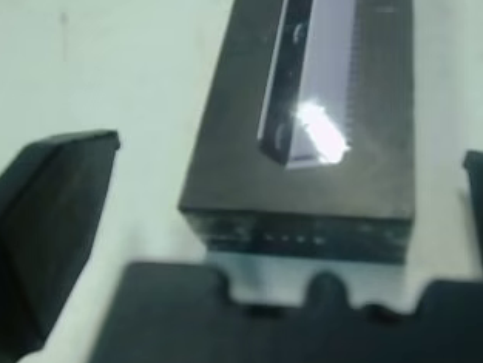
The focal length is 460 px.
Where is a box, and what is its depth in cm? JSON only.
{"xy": [304, 153], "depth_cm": 10.2}
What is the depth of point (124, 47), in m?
0.167
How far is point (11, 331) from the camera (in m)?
0.078
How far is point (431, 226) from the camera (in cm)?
11.6
